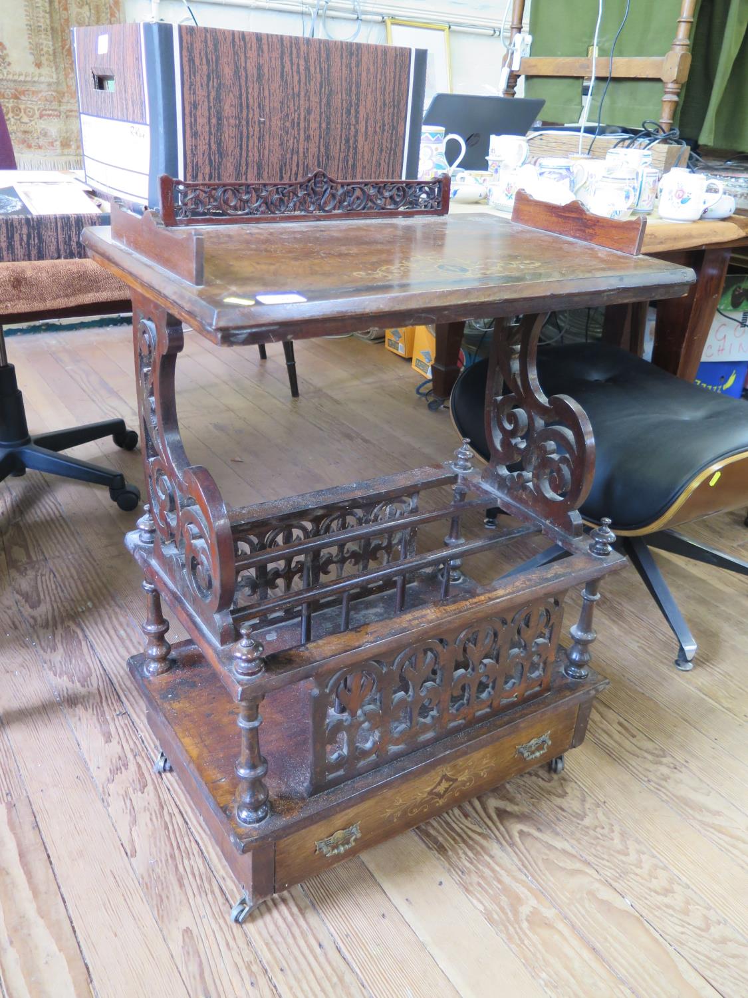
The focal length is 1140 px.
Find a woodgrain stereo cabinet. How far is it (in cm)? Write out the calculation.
Position in the image: (241, 107)
Opposite edges: (79, 104), (420, 110)
Apparent size = sqrt((420 - 79)**2 + (110 - 104)**2) = 341 px
Real size ~ 47.2 cm
Distance from the camera = focal length * real size / apparent size = 1140 * 47.2 / 341 = 157.8 cm
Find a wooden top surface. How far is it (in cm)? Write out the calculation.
Position in the image: (383, 273)
Opposite edges: (104, 263), (692, 273)
Apparent size = sqrt((692 - 104)**2 + (273 - 263)**2) = 588 px
Real size ~ 66.9 cm
Distance from the camera = focal length * real size / apparent size = 1140 * 66.9 / 588 = 129.7 cm
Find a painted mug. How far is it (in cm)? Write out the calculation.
Position in the image: (687, 195)
Opposite edges: (659, 201), (721, 187)
Apparent size = sqrt((721 - 659)**2 + (201 - 187)**2) = 64 px
Real size ~ 11.1 cm
Distance from the camera = focal length * real size / apparent size = 1140 * 11.1 / 64 = 197.7 cm
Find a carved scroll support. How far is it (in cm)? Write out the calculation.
Position in the image: (177, 483)
Opposite edges: (135, 295), (223, 642)
Apparent size = sqrt((223 - 135)**2 + (642 - 295)**2) = 358 px
Real size ~ 41.9 cm
Distance from the camera = focal length * real size / apparent size = 1140 * 41.9 / 358 = 133.4 cm
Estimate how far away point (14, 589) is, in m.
1.892
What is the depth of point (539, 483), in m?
1.604
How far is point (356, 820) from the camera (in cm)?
136.8
